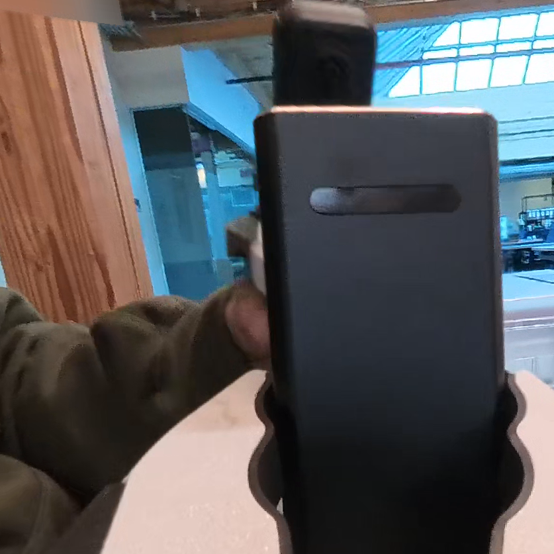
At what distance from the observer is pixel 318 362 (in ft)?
0.35

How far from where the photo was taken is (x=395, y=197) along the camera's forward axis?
0.11 m

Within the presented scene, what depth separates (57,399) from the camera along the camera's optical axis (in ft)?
1.21

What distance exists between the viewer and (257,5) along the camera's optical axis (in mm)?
5710

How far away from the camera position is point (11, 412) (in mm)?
379

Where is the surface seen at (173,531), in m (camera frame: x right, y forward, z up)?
(-0.016, 0.079, -0.039)

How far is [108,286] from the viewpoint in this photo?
1.01 metres

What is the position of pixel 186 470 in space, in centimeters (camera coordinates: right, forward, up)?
(-1.5, 9.3, -3.5)

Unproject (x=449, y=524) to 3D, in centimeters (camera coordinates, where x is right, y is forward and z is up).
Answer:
(3.7, 10.1, -5.3)

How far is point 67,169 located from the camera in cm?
100.2

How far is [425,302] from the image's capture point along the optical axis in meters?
0.10

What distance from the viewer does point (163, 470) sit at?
94 millimetres
